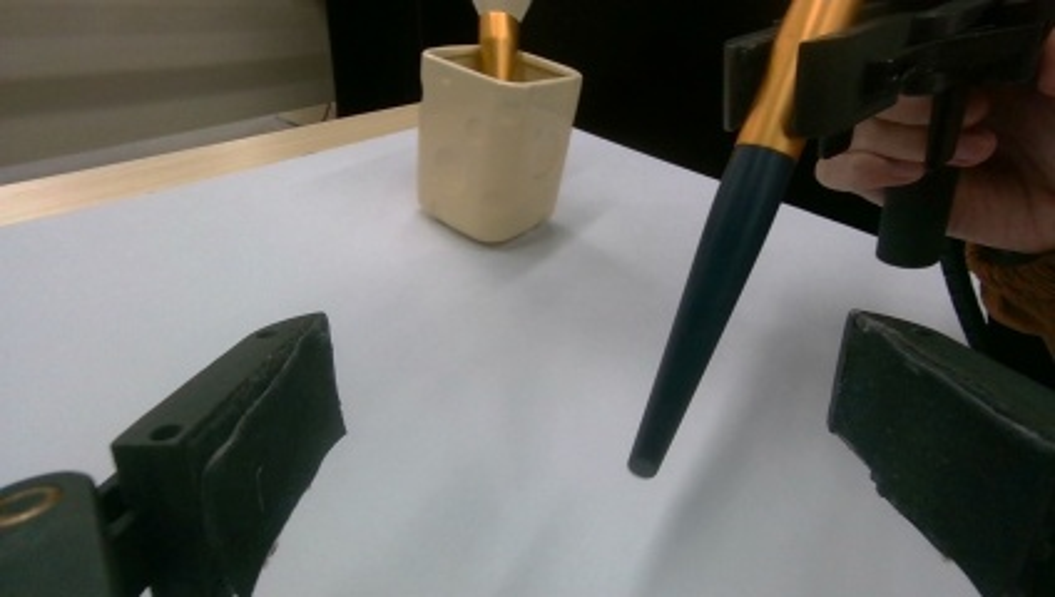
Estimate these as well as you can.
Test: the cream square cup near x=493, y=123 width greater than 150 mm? no
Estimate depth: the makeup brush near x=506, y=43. 351 mm
